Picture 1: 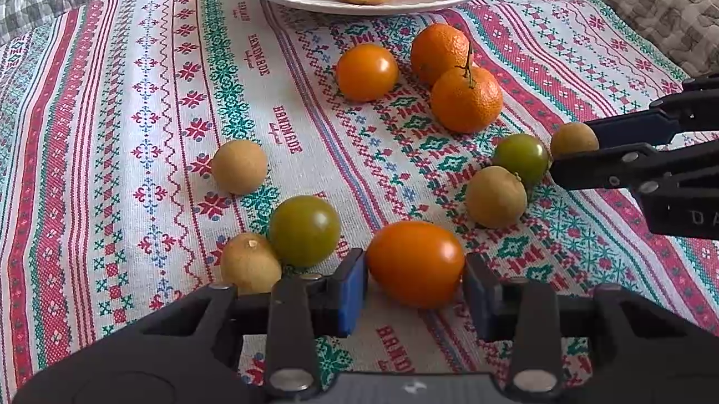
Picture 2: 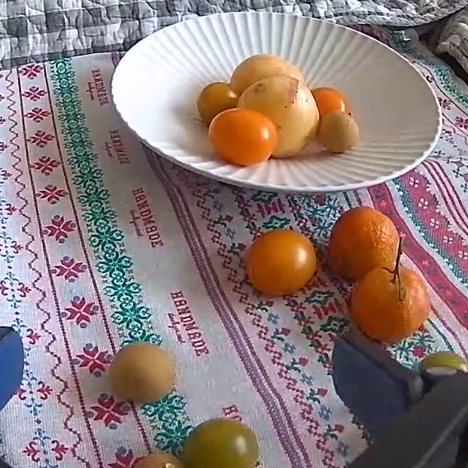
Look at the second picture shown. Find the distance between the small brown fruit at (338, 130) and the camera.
Roughly 325 mm from the viewpoint.
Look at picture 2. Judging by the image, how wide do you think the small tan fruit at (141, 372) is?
Around 30 mm across.
